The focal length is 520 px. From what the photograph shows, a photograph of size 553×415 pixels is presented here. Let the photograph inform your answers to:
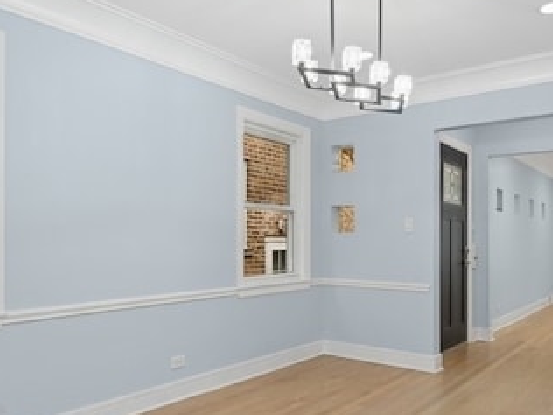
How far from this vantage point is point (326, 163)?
562 centimetres

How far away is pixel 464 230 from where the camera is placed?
6.27 m

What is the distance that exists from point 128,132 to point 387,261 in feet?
9.22

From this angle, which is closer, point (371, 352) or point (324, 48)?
point (324, 48)

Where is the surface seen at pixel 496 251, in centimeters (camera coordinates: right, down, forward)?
(302, 63, 706)

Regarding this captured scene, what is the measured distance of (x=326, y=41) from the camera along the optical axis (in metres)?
4.08

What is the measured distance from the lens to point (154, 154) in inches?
152

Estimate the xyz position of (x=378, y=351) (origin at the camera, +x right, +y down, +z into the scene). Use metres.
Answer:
(1.05, 1.48, 5.13)

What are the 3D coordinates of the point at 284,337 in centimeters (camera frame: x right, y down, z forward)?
(8, 129, 498)

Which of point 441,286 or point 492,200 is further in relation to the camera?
point 492,200

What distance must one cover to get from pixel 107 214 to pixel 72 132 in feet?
1.85

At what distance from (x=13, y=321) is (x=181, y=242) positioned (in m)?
1.40

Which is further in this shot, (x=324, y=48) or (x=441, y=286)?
(x=441, y=286)

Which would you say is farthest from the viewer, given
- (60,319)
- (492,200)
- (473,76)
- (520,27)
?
(492,200)

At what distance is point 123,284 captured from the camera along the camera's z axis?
3.57 m

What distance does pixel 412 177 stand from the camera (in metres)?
5.07

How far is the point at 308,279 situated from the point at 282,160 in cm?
131

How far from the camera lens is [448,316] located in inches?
228

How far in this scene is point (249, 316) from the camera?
15.1ft

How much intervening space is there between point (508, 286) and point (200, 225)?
17.6ft

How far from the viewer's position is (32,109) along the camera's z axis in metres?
3.15

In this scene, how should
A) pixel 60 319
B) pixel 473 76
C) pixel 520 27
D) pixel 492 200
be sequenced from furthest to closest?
pixel 492 200 → pixel 473 76 → pixel 520 27 → pixel 60 319

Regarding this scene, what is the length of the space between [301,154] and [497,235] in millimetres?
3446
